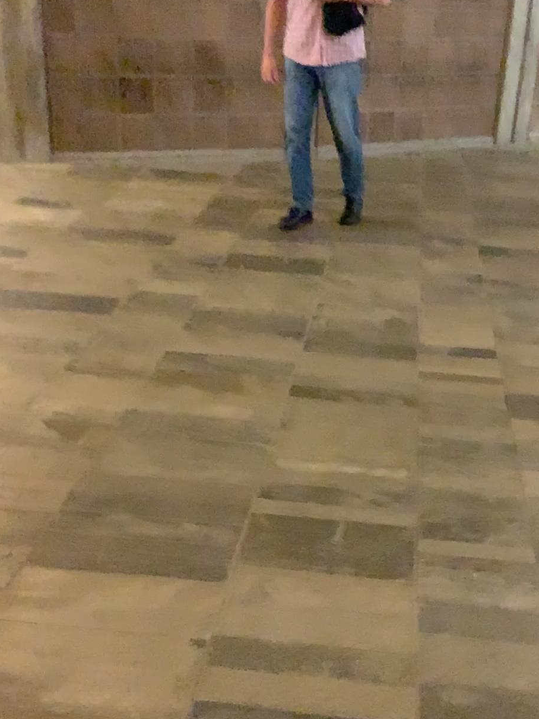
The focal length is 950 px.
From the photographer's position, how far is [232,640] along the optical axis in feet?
6.90

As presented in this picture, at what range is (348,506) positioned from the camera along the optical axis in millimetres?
2619

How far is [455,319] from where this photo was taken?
3.98 m

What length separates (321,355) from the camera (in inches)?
142

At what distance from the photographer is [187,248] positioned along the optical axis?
4789 mm

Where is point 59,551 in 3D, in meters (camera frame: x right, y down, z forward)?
(-0.53, 0.48, 2.40)

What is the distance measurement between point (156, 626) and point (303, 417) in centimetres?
112

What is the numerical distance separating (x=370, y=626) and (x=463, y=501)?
63 cm

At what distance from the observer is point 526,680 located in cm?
199

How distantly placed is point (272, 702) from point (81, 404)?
4.93ft

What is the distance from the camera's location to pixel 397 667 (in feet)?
6.65

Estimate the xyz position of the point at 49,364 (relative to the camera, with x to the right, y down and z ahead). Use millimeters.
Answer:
(-791, 18, 3469)

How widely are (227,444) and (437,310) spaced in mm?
1494

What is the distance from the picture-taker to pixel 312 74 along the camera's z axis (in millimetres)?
4984

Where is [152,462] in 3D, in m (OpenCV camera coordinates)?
(-0.35, 0.30, 2.83)

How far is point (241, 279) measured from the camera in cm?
438
